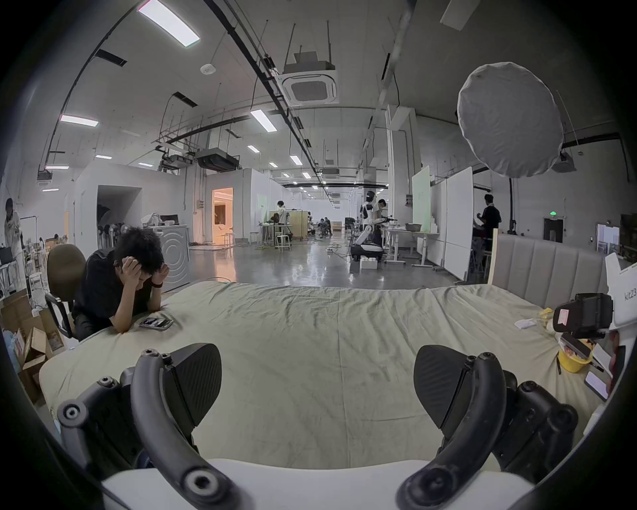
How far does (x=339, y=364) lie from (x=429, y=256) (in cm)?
423.2

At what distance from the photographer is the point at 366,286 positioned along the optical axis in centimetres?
259.5

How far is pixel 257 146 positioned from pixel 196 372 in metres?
8.316

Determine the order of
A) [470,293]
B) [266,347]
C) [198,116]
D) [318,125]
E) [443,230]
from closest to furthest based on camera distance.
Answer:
[266,347]
[470,293]
[443,230]
[198,116]
[318,125]

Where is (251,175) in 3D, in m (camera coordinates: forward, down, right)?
(6.528, -3.085, -2.551)

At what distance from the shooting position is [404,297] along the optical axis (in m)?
0.876

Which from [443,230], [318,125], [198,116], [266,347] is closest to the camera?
[266,347]

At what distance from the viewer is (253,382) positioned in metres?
0.358

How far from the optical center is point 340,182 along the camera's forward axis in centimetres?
739.3

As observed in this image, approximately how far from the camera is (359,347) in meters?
0.505

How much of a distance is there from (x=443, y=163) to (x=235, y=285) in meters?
8.474

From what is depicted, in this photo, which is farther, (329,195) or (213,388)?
(329,195)

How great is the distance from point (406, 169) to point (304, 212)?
158.07 inches

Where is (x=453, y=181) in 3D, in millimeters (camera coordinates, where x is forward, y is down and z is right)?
(2596, -1295, 2358)

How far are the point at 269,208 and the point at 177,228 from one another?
5.759m

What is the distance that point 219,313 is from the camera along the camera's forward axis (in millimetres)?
677

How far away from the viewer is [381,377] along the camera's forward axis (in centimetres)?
37.9

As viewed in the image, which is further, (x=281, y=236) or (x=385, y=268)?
(x=281, y=236)

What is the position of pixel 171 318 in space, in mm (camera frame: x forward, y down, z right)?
(579, 252, -587)

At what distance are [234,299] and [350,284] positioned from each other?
2.134 meters

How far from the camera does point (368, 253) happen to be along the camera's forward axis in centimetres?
386.0

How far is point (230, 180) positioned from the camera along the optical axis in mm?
6566
